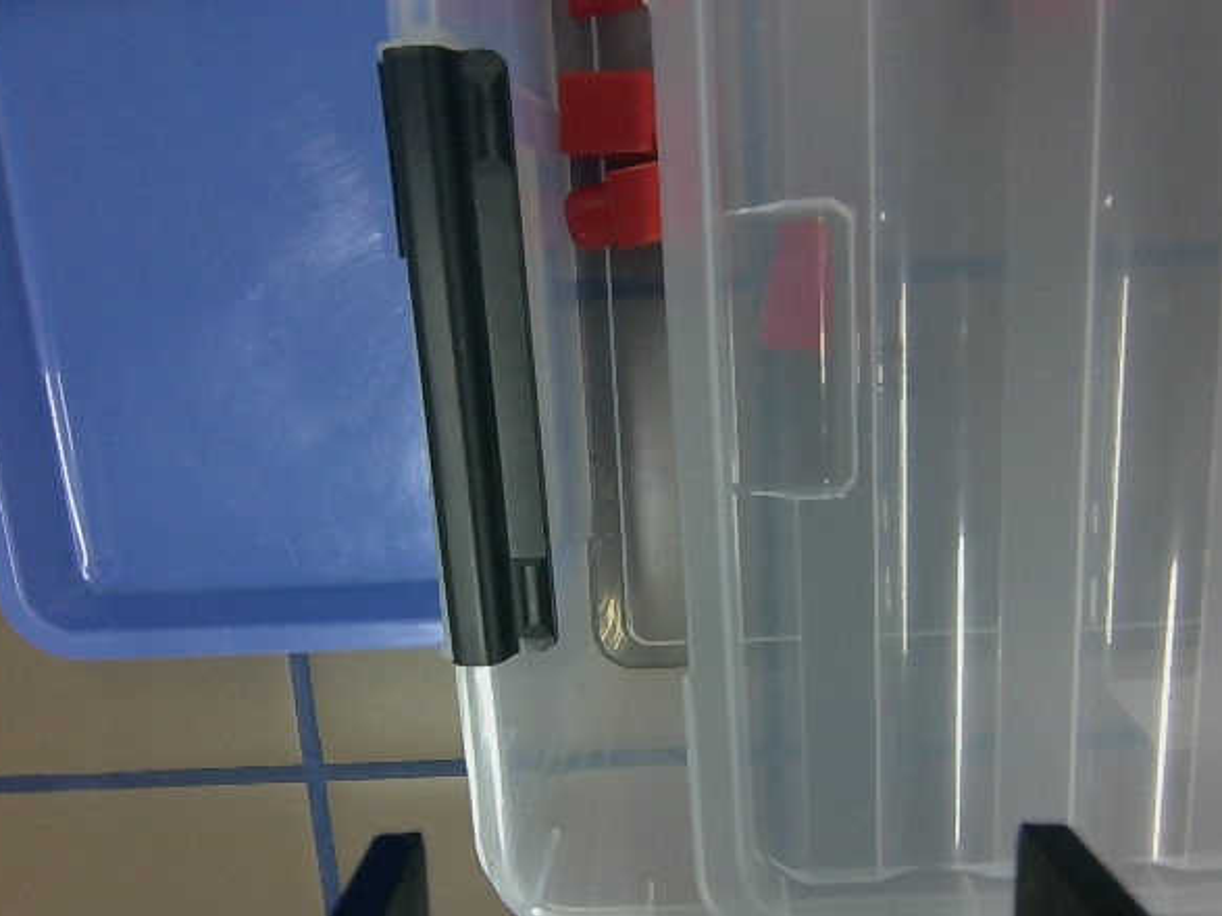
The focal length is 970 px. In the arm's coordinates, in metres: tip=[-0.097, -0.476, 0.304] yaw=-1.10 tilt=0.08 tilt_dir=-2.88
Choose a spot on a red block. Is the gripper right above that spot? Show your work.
Red block: pixel (604, 105)
Spot straight below the gripper: (681, 501)
Gap right in the picture ≈ -0.029 m
Gap up in the picture ≈ 0.171 m
Picture right, in the arm's axes = (cos(yaw), sin(yaw)) = (cos(-1.10), sin(-1.10)) = (0.454, -0.891)
Picture up, in the arm's axes = (-sin(yaw), cos(yaw)) = (0.891, 0.454)
Move = gap right × picture right + gap up × picture up = -0.029 × (0.454, -0.891) + 0.171 × (0.891, 0.454) = (0.139, 0.103) m
Goal = tip + move = (-0.097, -0.476) + (0.139, 0.103) = (0.042, -0.373) m
Length of the move = √(0.139² + 0.103²) = 0.173 m
Lined up (within 0.02 m)? 0.173 ≥ 0.02, so no
